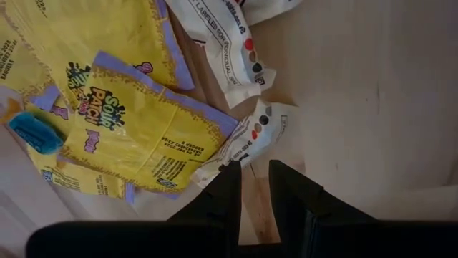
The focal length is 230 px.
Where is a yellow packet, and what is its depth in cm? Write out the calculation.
Position in the image: (161, 132)
Edges: (81, 103), (200, 164)
Size in pixels = √((200 - 81)² + (164 - 103)²) = 134 px
Actual size ≈ 7.3 cm
Distance = focal length × actual size / size in pixels = 230 × 7.3 / 134 = 12.5 cm
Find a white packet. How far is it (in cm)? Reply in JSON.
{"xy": [258, 132], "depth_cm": 12.1}
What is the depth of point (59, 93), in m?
0.133
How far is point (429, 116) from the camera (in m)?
0.119
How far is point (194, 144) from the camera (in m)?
0.136
